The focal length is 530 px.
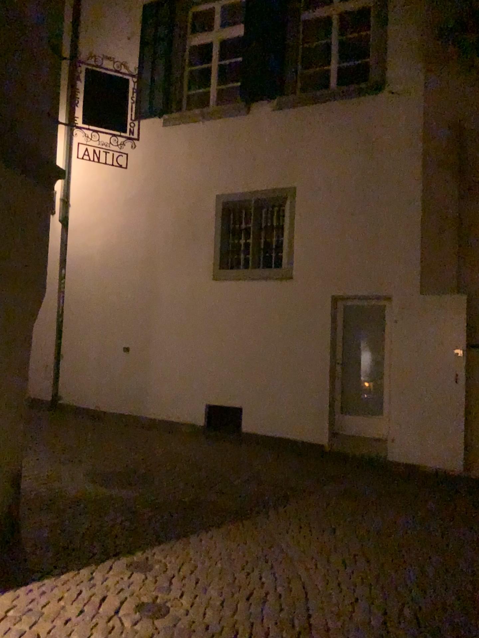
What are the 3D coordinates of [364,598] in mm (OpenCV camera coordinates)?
(821, 1871, 3477)

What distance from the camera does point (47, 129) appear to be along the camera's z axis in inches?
171

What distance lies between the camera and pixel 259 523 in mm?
4723

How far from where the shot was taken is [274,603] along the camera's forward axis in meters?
3.35

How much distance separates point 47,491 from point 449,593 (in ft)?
11.0

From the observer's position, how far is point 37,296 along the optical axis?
4.26 m

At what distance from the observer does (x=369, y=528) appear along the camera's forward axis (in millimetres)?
4711

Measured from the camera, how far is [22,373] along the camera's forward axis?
164 inches

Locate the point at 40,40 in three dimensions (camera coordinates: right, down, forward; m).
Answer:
(-1.59, -2.18, 4.25)

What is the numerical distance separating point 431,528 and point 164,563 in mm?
2455

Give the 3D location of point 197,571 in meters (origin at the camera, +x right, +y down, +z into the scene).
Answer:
(-0.29, 1.82, 3.74)

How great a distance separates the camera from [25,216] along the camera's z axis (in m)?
4.06

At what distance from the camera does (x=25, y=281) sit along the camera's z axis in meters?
4.11

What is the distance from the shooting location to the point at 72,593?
10.8 feet
